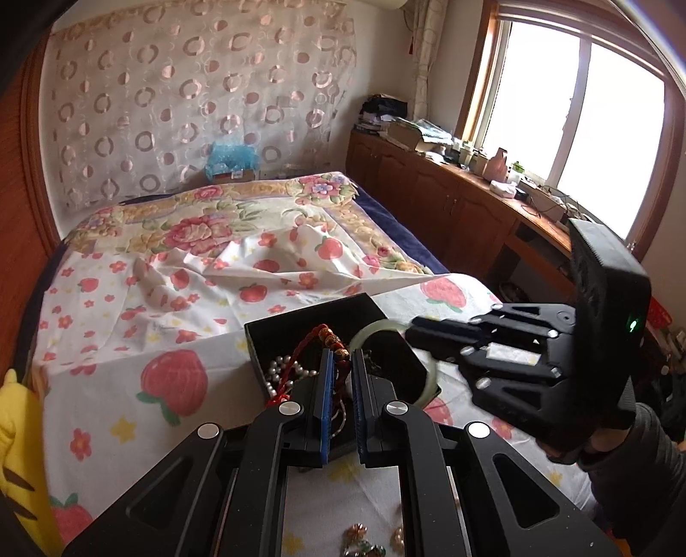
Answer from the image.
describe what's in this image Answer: A gripper reaches toward a black open box of beaded jewelry on a bed, while a hand at the right holds another black gripper device near it.
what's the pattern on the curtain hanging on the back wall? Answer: rings or circles
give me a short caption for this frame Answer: Two black grippers working over a box of jewelry in a bedroom.
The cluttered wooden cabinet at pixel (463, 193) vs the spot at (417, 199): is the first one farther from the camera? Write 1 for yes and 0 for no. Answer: 0
